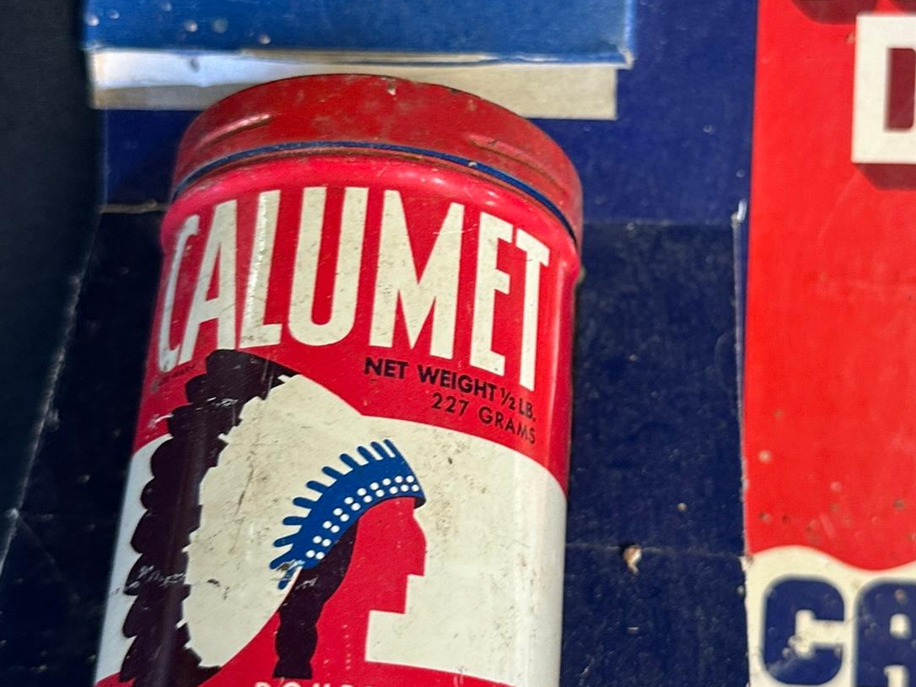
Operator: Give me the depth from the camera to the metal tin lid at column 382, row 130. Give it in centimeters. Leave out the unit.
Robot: 27.0
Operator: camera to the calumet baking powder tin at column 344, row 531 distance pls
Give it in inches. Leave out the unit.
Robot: 10.0
